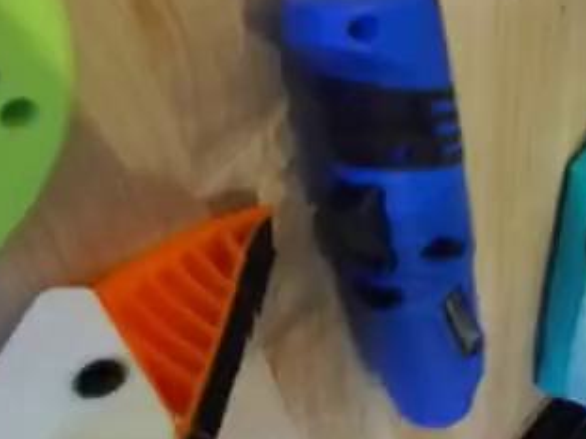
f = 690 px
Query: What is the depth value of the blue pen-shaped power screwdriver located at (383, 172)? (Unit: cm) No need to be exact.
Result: approx. 18 centimetres
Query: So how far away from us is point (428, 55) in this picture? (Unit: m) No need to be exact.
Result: approx. 0.17 metres
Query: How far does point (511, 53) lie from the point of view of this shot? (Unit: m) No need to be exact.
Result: approx. 0.26 metres
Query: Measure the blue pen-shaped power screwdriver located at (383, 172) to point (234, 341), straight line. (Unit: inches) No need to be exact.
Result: approx. 2 inches
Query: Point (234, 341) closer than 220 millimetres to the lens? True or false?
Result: true
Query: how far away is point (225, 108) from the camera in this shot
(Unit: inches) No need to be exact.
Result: approx. 7 inches
